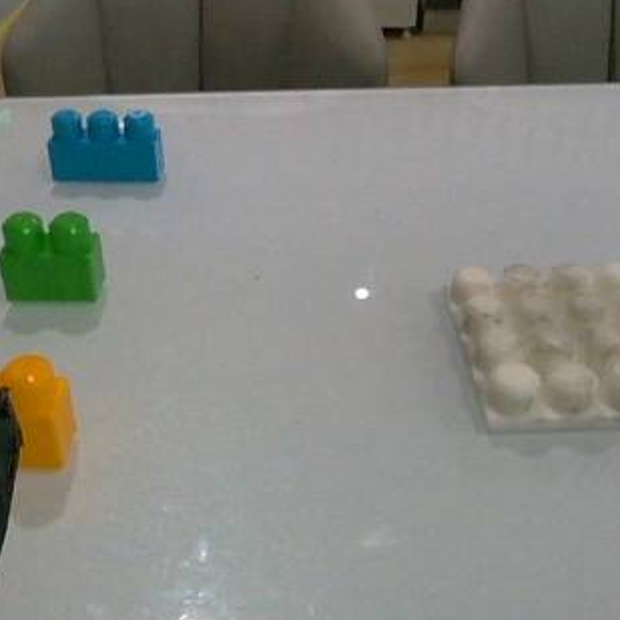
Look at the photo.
Operator: How big is the block at pixel (x=107, y=151) along its longest side, in centimetres? Roughly is fine.
Robot: About 10 cm.
Operator: For my lab report, what is the width of the block at pixel (x=107, y=151), in centimetres? Roughly is fine.
Robot: Close to 6 cm.
